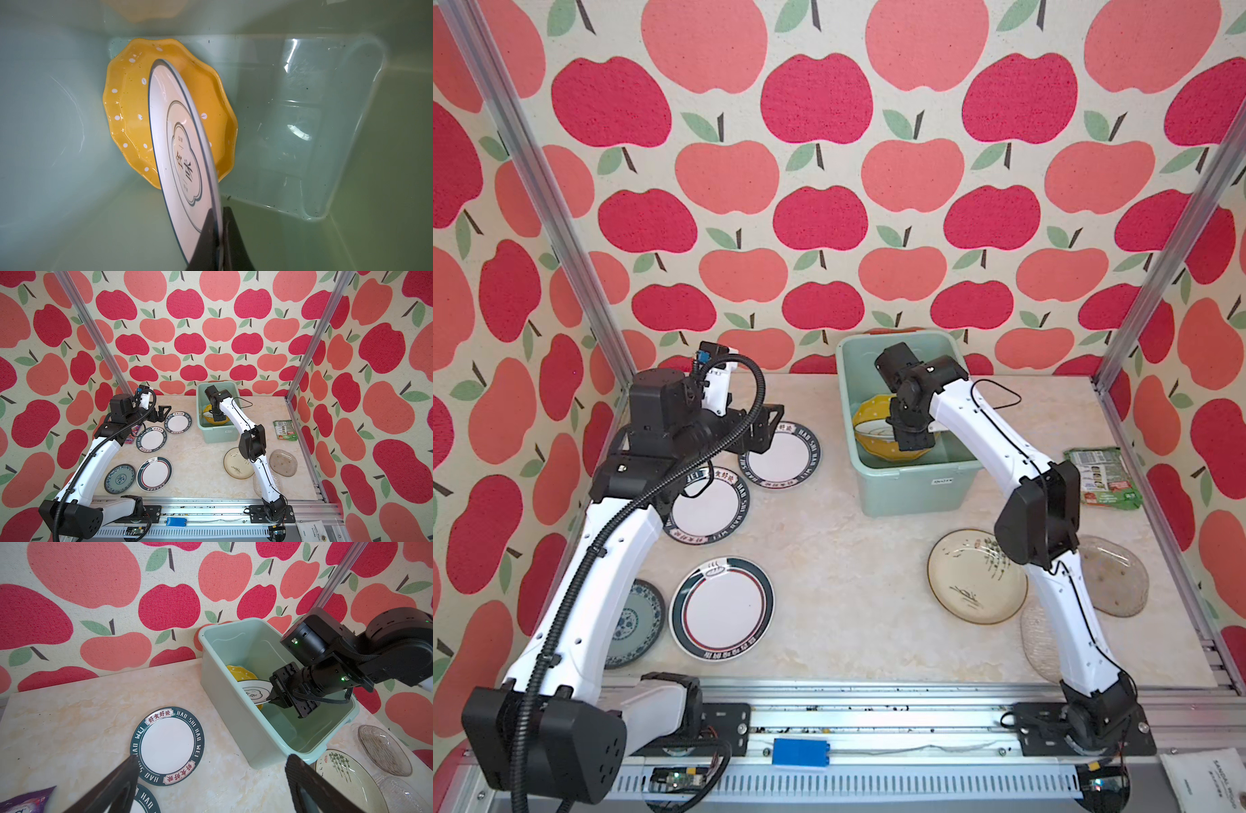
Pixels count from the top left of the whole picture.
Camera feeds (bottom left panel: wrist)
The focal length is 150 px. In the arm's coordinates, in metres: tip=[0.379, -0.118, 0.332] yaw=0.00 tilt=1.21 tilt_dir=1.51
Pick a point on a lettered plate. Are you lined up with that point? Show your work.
Lettered plate: pixel (167, 744)
Going straight down, the gripper lands at: (190, 806)
Error right in the picture ≈ -0.069 m
Error up in the picture ≈ 0.117 m
Picture right, in the arm's axes = (cos(yaw), sin(yaw)) = (cos(0.00), sin(0.00)) = (1.000, 0.000)
Picture up, in the arm's axes = (-sin(yaw), cos(yaw)) = (0.000, 1.000)
Move = error right × picture right + error up × picture up = -0.069 × (1.000, 0.000) + 0.117 × (0.000, 1.000) = (-0.069, 0.117) m
New position = tip + move = (0.379, -0.118) + (-0.069, 0.117) = (0.310, -0.001) m
Length of the move = √((-0.069)² + 0.117²) = 0.136 m
Lined up (within 0.02 m)? 0.136 ≥ 0.02, so no
